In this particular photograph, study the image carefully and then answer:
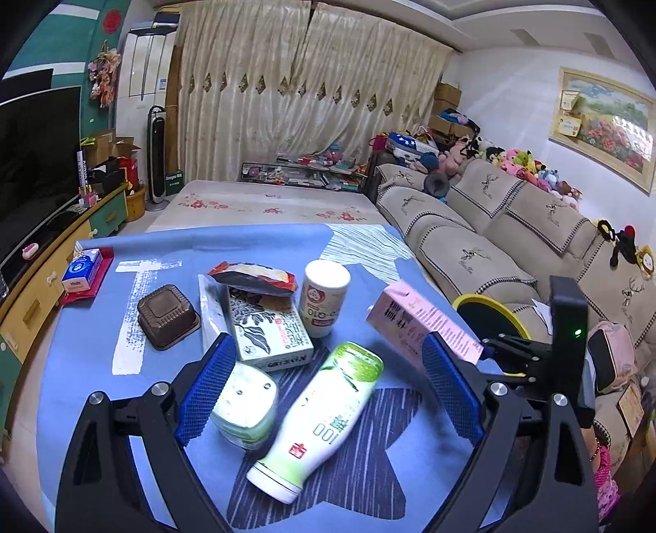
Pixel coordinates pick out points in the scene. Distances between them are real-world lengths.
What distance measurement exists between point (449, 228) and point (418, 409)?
1.399 metres

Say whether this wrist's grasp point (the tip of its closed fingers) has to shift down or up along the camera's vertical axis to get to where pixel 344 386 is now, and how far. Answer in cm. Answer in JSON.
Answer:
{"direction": "down", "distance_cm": 5.6}

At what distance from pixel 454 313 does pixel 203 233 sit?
43.4 centimetres

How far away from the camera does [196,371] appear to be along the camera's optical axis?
81mm

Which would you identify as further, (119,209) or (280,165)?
(280,165)

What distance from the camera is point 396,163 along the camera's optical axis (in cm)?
216.2

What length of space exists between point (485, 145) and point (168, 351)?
260.3cm

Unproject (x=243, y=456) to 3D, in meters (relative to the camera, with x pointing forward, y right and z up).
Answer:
(0.162, -0.070, -0.156)

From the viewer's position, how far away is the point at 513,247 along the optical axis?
1329mm

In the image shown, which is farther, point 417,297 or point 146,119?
point 146,119

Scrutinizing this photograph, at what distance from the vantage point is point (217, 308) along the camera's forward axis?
0.261 meters

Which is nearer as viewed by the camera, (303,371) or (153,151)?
(303,371)

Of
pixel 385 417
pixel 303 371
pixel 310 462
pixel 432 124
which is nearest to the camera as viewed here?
pixel 310 462

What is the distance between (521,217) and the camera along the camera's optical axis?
1.330 m

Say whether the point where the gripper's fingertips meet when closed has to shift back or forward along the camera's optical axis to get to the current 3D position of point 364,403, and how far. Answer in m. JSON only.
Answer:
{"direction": "forward", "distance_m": 0.051}

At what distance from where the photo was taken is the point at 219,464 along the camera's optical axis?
14.9 cm

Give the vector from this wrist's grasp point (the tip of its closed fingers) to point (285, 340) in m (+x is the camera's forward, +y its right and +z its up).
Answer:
(0.108, -0.040, -0.033)

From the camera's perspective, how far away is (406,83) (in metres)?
2.172

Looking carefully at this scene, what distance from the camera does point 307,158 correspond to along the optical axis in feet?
8.261

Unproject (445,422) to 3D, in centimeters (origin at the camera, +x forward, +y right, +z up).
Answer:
(21.5, 12.8, -16.4)

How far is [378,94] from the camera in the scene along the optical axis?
2257mm

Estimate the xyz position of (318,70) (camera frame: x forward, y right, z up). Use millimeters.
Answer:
(2027, -87, 2086)

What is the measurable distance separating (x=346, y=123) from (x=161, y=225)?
7.052ft

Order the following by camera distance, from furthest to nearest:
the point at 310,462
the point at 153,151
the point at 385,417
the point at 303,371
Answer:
1. the point at 153,151
2. the point at 303,371
3. the point at 385,417
4. the point at 310,462

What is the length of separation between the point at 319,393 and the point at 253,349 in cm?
8.1

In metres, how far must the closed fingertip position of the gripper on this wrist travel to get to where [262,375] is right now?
0.067

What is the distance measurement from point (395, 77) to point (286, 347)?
302.4 cm
